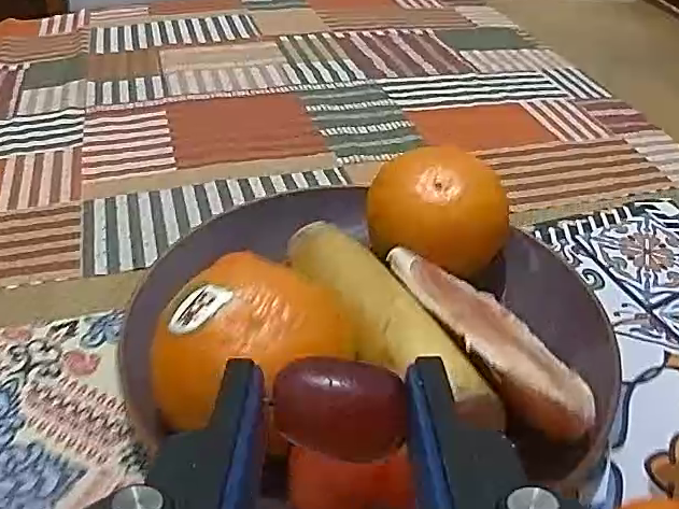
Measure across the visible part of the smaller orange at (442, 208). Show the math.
Real size ≈ 6.5 cm
Edges: (368, 189), (510, 227)
Size in pixels = √((510 - 368)² + (227 - 189)²) = 147 px
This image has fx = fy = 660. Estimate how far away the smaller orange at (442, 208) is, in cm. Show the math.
Depth = focal length × real size / size in pixels = 660 × 6.5 / 147 = 29.2 cm
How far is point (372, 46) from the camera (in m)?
1.072
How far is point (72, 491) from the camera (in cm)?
21.0
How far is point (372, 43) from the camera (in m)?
1.082
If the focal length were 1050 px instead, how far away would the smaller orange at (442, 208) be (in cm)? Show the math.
Depth = focal length × real size / size in pixels = 1050 × 6.5 / 147 = 46.4 cm
